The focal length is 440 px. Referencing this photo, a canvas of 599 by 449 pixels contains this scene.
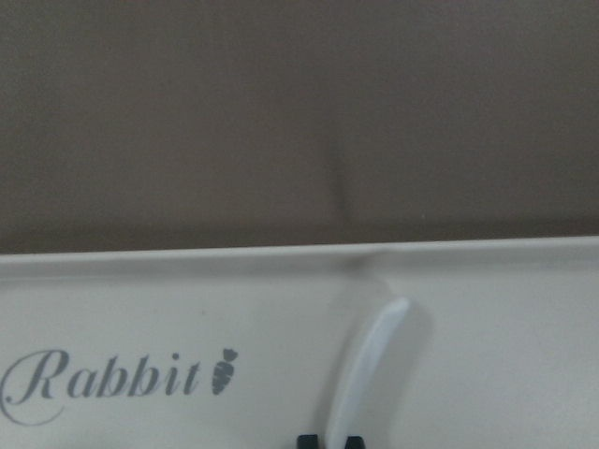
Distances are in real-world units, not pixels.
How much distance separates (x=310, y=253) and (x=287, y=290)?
17 mm

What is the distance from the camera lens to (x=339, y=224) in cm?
16.1

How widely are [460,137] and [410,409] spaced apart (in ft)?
0.334

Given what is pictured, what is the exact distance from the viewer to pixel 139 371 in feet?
0.517

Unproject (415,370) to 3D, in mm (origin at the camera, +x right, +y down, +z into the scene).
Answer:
(42, 53, 159)

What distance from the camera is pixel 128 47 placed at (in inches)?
6.30

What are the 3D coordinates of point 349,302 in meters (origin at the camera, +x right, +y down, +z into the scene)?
(0.018, 0.028, 0.159)

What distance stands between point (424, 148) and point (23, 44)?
0.153m

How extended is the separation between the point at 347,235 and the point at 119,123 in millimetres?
93

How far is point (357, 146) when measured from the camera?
161 mm

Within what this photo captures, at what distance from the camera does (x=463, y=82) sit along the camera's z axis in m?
0.162

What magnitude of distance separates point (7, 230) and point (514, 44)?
19.9 centimetres

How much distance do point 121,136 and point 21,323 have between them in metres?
0.077

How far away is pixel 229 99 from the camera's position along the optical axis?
160 millimetres

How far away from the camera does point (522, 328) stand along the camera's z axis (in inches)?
6.30

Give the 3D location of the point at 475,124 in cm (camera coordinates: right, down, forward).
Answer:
(6.5, -3.8, 16.2)

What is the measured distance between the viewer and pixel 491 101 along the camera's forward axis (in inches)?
6.37

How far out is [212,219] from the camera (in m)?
0.160
